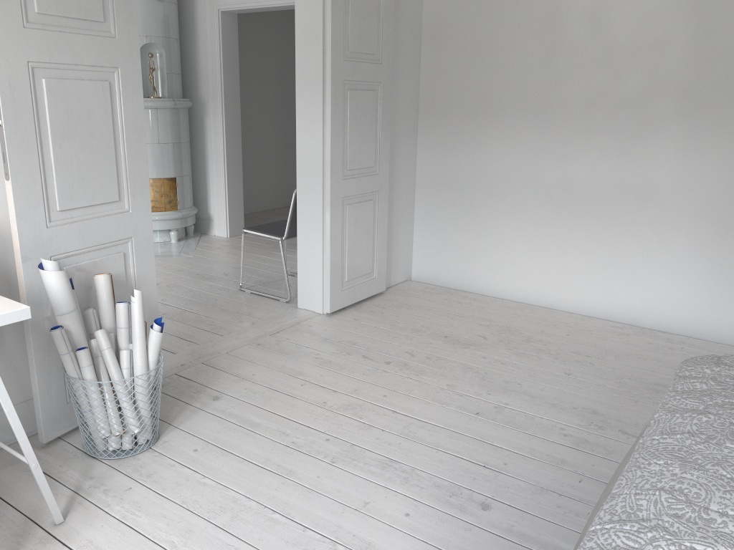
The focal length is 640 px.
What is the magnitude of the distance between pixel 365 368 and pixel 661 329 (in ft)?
6.63

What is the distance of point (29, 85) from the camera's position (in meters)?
2.28

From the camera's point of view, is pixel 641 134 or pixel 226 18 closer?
pixel 641 134

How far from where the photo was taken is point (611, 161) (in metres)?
4.04

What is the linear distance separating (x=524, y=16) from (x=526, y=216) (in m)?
1.32

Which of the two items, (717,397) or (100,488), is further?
(100,488)

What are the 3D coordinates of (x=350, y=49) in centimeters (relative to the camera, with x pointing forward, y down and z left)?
(387, -136, 10)

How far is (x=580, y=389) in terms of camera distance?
125 inches

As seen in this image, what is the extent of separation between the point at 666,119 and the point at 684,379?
237 centimetres

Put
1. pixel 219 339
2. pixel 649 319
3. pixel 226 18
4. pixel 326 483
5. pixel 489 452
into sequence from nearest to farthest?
pixel 326 483 → pixel 489 452 → pixel 219 339 → pixel 649 319 → pixel 226 18

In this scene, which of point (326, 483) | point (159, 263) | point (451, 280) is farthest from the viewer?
point (159, 263)

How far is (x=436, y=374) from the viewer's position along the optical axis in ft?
10.9

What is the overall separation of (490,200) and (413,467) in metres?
2.55

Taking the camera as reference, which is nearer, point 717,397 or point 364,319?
point 717,397

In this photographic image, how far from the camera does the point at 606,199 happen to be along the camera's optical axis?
411 cm

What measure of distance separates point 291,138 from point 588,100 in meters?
4.75

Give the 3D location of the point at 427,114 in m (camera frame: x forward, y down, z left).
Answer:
(4.72, -1.17, -0.45)

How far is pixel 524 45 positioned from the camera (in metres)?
4.21

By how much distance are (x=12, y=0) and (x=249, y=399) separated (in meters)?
1.87

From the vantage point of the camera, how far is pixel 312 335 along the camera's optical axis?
12.6ft

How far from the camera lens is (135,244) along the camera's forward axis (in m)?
2.84

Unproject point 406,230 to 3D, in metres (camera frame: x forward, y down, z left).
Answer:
(4.91, -0.32, -0.30)

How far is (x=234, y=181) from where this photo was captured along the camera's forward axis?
20.8 ft
